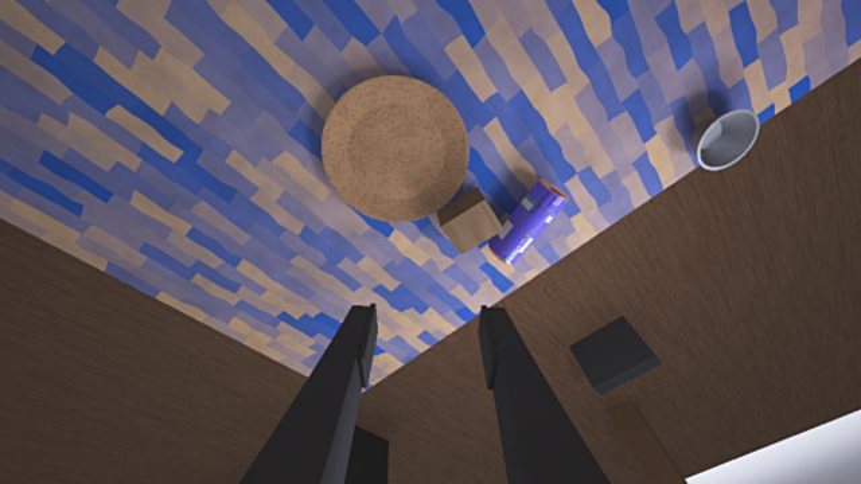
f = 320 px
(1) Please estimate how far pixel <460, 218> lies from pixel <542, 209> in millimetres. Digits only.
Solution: 119
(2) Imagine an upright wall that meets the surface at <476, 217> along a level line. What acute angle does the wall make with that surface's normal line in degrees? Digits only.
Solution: 0
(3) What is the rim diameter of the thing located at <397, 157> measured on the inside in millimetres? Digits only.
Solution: 197
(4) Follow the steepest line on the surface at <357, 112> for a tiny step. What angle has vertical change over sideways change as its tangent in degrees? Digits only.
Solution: 19
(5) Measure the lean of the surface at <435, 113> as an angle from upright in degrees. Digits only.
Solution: 71
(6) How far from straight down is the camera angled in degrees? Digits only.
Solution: 31
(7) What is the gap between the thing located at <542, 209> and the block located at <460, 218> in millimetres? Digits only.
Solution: 10
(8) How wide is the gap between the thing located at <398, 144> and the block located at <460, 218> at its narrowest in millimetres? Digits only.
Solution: 10
